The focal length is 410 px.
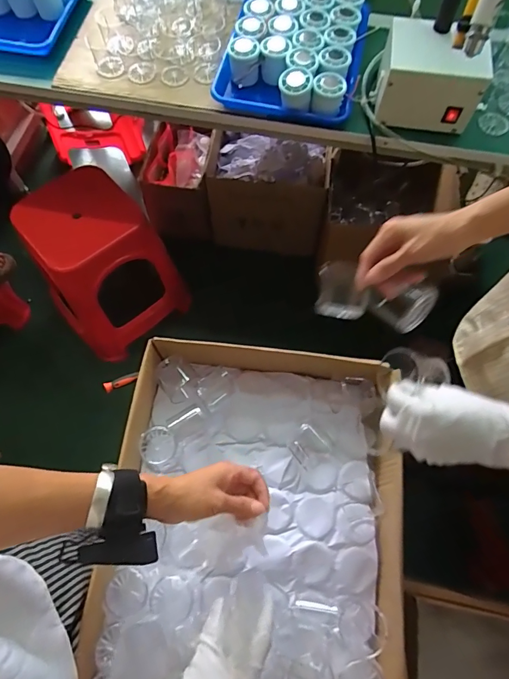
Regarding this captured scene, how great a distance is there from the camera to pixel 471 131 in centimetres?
75.0

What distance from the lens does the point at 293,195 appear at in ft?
4.233

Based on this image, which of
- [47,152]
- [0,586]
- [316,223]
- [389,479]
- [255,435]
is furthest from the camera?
[47,152]

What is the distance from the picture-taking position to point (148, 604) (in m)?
0.516

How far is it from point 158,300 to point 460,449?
1.041 meters

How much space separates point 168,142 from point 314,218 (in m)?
0.569

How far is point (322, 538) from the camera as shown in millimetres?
579

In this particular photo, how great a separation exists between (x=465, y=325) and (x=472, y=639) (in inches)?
23.67

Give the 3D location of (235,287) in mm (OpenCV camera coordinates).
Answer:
(-73, -202, 1607)

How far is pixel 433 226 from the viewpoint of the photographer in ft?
1.415

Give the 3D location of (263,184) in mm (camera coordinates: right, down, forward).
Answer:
(27, -461, 1226)

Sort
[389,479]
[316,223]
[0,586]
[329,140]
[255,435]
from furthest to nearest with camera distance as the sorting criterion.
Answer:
[316,223], [329,140], [255,435], [389,479], [0,586]

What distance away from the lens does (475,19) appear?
18.67 inches

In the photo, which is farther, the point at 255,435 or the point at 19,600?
the point at 255,435

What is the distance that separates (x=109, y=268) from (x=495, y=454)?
93.8 centimetres

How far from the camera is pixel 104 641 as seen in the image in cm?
50.7

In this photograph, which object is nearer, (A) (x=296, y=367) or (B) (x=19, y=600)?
(B) (x=19, y=600)

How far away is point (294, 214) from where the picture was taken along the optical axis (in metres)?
1.360

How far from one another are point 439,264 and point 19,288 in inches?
53.98

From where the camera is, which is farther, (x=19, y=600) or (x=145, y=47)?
(x=145, y=47)

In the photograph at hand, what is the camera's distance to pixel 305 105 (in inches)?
28.35

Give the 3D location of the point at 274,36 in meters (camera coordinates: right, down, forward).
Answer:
(0.036, -0.543, 0.739)

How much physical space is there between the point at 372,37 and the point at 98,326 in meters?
0.953
